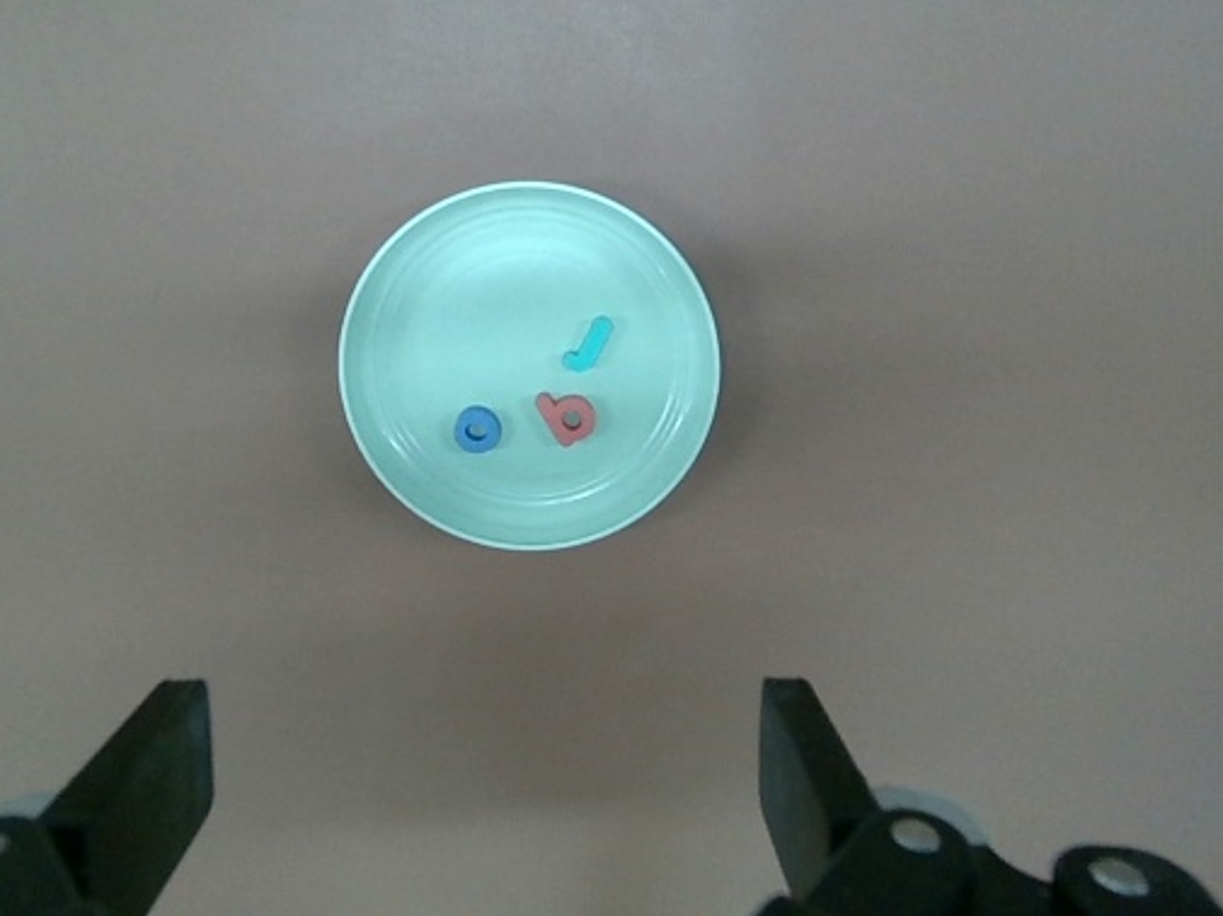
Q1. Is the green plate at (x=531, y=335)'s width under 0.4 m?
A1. Yes.

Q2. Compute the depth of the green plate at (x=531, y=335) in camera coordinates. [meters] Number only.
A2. 0.506

